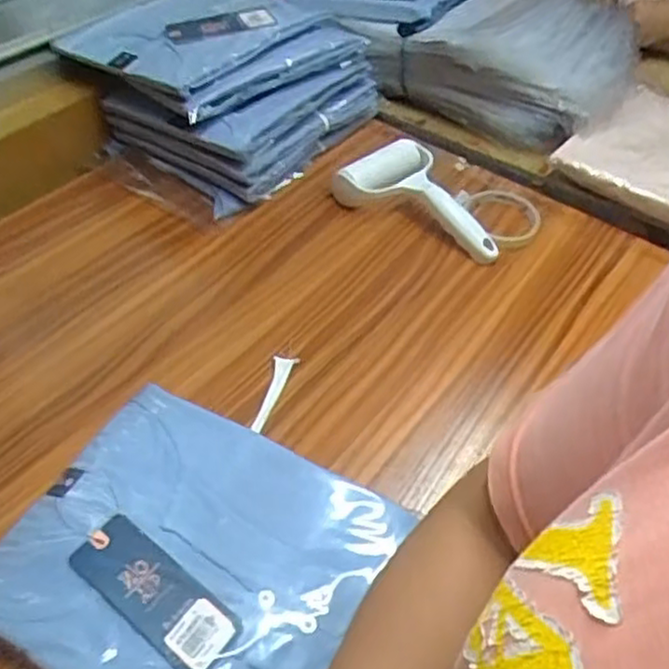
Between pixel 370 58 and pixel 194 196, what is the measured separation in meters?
0.287

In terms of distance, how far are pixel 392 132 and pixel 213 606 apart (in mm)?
653

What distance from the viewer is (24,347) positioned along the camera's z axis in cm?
63.3

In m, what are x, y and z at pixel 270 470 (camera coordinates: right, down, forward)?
(-0.048, 0.101, 0.522)

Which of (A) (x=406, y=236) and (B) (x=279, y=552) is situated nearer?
(B) (x=279, y=552)

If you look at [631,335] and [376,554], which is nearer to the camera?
[631,335]

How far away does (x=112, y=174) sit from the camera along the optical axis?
2.620 ft

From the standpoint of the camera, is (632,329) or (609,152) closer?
(632,329)

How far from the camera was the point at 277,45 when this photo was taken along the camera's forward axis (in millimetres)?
767

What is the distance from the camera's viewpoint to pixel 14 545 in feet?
1.547

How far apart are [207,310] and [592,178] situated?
1.540ft

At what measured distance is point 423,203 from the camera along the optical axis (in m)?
0.769

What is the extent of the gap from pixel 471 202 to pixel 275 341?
316 mm

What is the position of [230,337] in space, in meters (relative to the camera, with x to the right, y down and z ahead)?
(-0.095, 0.003, 0.645)

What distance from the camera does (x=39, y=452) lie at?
0.554 m

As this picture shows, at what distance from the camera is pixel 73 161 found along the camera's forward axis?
816 mm

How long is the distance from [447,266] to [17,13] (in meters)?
0.552

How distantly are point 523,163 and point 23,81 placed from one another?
593 millimetres

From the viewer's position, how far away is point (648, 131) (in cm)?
87.8

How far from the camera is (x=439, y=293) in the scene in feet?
2.363

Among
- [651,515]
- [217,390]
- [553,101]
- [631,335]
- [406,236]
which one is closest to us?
[651,515]

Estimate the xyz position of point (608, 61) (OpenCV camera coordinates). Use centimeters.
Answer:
(35.2, -35.1, 91.3)

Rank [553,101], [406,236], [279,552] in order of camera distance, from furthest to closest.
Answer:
[553,101]
[406,236]
[279,552]
